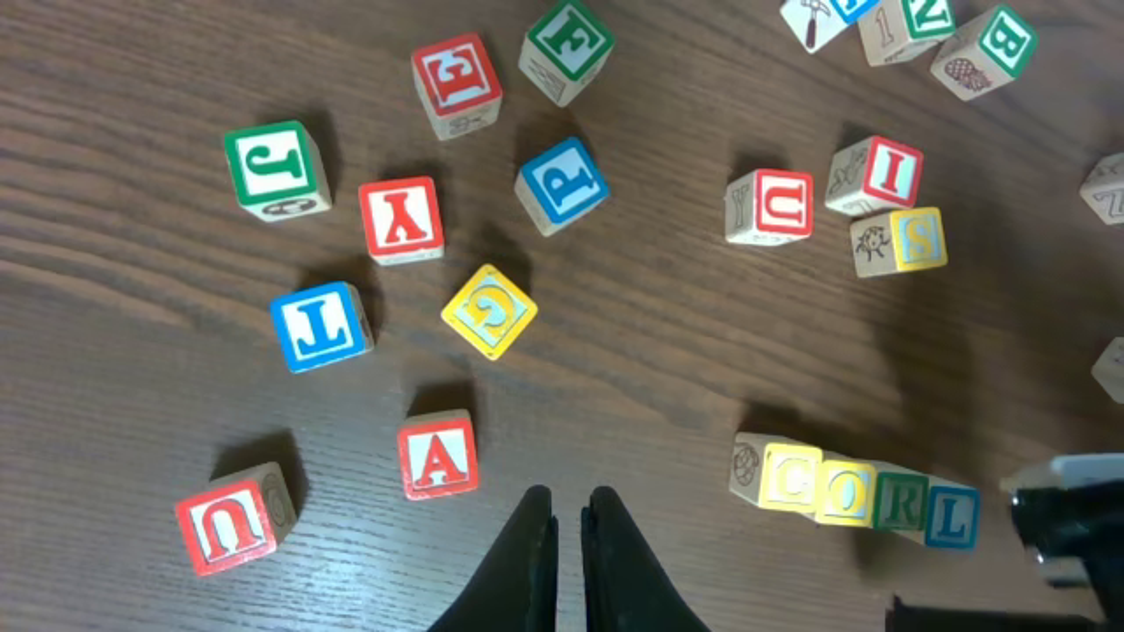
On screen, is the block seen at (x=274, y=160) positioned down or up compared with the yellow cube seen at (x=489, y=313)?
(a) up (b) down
a
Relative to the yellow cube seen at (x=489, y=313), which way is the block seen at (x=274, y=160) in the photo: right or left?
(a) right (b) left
b
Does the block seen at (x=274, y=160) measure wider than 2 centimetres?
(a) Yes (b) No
a
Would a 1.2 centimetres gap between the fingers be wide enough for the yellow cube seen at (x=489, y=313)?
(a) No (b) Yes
a
